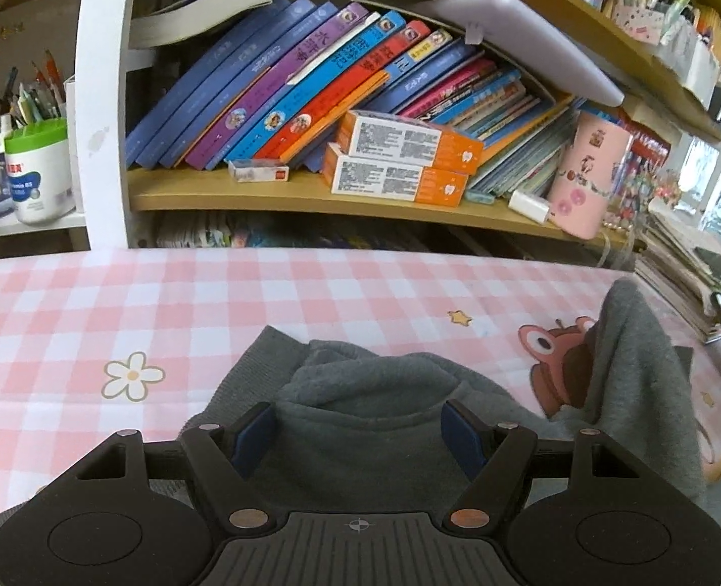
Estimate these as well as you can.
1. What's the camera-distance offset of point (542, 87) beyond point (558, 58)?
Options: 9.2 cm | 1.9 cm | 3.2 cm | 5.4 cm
9.2 cm
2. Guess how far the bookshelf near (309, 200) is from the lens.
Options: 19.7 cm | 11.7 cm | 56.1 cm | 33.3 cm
33.3 cm
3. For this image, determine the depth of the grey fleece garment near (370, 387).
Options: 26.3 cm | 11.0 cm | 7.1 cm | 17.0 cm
17.0 cm
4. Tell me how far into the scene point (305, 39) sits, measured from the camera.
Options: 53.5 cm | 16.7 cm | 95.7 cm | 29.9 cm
29.9 cm
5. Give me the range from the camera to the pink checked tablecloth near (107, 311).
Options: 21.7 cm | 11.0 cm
21.7 cm
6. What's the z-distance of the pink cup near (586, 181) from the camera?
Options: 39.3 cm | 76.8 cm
39.3 cm
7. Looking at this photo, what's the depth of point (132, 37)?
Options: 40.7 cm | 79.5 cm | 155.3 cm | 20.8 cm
20.8 cm
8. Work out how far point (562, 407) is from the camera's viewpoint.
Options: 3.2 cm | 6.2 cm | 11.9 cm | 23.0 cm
23.0 cm
